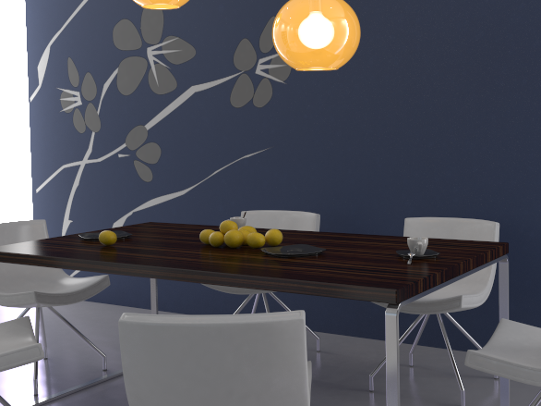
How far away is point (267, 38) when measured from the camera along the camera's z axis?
5.23 metres

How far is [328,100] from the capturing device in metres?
5.02

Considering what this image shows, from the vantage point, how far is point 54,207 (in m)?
6.47

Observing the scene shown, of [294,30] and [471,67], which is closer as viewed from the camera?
[294,30]

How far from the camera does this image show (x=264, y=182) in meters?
5.34

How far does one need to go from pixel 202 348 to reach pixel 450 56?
2938 mm

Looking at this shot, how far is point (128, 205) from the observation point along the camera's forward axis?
6029 millimetres

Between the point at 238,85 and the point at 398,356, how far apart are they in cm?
313

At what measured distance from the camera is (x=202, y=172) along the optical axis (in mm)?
5622

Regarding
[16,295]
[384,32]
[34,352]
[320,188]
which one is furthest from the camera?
[320,188]

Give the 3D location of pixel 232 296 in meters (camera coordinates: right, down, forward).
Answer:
(-0.26, 0.63, 5.57)

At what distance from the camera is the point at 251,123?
17.6ft

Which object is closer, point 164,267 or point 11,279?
point 164,267

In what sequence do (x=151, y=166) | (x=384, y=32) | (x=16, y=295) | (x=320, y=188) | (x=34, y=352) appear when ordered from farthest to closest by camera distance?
1. (x=151, y=166)
2. (x=320, y=188)
3. (x=384, y=32)
4. (x=16, y=295)
5. (x=34, y=352)

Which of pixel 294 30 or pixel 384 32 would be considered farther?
pixel 384 32

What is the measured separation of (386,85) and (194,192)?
63.8 inches

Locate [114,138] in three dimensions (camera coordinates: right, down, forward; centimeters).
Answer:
(-114, -48, 605)

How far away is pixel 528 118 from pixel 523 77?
22cm

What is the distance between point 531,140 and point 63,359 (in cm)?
289

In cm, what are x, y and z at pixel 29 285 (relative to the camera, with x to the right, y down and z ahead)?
(-130, 44, 448)

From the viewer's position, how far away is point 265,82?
5267 millimetres

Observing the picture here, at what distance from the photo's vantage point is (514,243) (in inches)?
175

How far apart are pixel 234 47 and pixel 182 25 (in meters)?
0.48
